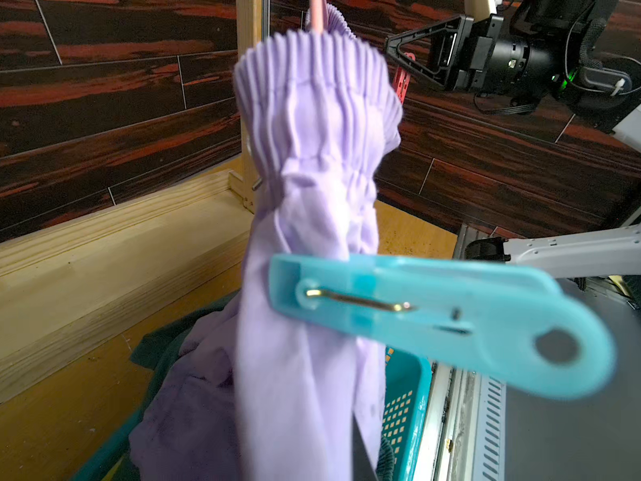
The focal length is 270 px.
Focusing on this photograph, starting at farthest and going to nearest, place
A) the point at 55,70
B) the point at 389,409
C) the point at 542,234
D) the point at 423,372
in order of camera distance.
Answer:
the point at 542,234 > the point at 55,70 > the point at 389,409 > the point at 423,372

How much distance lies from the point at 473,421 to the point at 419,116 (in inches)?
24.56

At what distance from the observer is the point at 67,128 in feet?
1.612

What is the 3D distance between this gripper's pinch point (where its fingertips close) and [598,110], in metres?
0.404

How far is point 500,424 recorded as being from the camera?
396 millimetres

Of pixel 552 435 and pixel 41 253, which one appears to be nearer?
pixel 552 435

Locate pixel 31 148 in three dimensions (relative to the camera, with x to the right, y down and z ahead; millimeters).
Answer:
(-492, -146, 461)

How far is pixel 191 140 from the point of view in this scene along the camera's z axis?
28.95 inches

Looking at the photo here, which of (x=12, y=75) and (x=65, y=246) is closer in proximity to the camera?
(x=12, y=75)

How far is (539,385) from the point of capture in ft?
0.206

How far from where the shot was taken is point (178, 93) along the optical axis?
0.647 m

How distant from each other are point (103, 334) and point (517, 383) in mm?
485

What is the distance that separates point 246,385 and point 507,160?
0.763m

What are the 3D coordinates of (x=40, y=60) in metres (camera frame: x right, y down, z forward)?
(-0.441, -0.265, 0.428)

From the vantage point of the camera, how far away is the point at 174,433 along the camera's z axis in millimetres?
180

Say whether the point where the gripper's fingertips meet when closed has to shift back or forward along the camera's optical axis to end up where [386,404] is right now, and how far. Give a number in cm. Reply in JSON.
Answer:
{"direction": "forward", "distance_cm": 27.8}

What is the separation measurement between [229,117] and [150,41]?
28.0 centimetres

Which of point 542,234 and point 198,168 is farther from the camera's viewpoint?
point 198,168

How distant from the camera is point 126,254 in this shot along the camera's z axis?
51.3cm

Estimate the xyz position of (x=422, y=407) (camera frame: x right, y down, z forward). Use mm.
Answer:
(118, 182, 311)

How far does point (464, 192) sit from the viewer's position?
0.723 meters

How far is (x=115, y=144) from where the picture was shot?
1.878 feet

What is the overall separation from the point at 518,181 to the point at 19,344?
979 millimetres

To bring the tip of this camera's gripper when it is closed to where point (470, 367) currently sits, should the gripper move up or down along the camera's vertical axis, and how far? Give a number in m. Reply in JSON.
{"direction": "up", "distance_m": 0.020}

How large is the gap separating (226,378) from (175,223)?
481mm

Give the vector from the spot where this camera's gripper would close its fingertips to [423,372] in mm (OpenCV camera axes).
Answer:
(128, 103, 240)

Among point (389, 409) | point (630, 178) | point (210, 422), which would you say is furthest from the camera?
point (630, 178)
